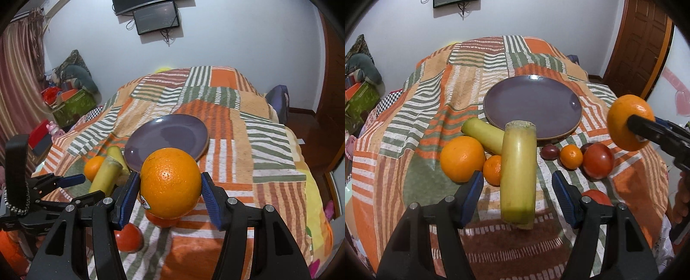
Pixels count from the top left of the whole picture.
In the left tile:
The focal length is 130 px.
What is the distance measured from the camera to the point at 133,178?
0.102 metres

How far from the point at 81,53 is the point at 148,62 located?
0.901 m

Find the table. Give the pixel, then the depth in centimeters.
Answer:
(269, 150), 21.7 centimeters

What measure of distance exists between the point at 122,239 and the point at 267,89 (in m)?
1.650

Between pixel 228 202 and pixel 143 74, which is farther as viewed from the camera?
pixel 143 74

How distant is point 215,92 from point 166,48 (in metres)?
0.979

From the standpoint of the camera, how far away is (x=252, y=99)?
387 millimetres

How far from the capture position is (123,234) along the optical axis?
131mm

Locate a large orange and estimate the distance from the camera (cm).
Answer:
(170, 183), 9.5 cm

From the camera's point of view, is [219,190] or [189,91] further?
[189,91]

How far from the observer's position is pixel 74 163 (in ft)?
0.925

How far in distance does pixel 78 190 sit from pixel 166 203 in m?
0.266

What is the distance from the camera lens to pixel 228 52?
3.098ft

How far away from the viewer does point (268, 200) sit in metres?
0.152

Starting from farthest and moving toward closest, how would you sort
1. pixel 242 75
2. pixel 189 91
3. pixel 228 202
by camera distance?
pixel 242 75 > pixel 189 91 > pixel 228 202

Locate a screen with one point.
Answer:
[155,18]

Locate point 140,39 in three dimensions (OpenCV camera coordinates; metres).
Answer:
(-0.278, -1.002, 0.991)

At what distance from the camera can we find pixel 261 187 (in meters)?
0.176

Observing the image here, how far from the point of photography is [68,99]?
1.089 m

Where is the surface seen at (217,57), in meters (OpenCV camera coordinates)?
(0.462, -0.805, 1.014)
